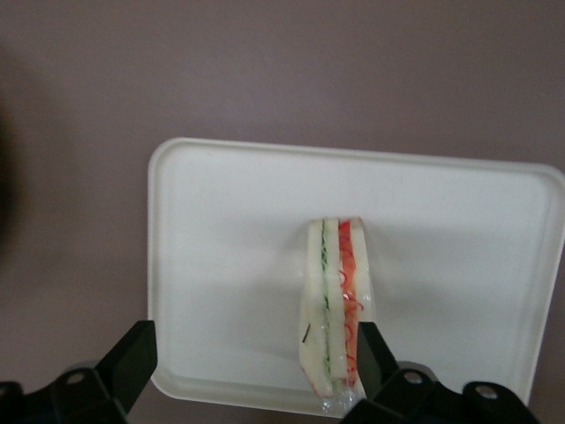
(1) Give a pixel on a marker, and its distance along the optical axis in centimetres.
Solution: Not found.
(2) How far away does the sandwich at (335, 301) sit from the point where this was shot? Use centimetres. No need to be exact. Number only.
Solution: 27
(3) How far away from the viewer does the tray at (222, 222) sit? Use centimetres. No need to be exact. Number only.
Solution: 33
